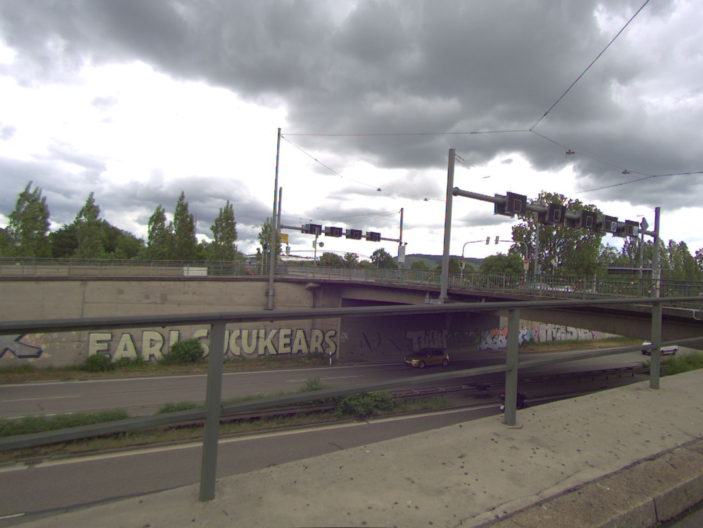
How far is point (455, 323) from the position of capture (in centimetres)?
4628

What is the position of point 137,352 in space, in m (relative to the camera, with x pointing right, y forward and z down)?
(-15.02, 30.10, 5.98)

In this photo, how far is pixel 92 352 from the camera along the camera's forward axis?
28.3 meters

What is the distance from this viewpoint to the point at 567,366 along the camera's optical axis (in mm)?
38393

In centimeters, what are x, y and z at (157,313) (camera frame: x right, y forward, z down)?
(-1399, 3098, 339)

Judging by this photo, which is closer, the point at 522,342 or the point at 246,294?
the point at 246,294

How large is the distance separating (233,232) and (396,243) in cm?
2693

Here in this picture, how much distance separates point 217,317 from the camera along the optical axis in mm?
33144

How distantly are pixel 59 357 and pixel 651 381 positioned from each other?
42.6 meters

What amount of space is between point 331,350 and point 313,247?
899 centimetres

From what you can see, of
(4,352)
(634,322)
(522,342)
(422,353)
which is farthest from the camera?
(522,342)

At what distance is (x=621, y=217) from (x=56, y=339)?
42390mm

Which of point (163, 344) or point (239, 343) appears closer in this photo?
point (163, 344)

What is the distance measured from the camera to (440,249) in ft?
82.8

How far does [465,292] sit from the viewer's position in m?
25.3

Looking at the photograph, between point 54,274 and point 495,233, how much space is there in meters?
48.4

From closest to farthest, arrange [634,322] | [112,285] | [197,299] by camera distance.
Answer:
1. [634,322]
2. [112,285]
3. [197,299]

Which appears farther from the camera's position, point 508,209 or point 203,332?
point 203,332

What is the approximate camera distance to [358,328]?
39.3 metres

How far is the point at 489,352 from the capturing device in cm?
4467

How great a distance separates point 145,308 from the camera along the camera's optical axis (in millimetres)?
30529

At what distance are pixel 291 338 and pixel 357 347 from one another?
6.58 m

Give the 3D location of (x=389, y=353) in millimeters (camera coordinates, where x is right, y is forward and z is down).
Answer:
(3587, 40663, 8057)
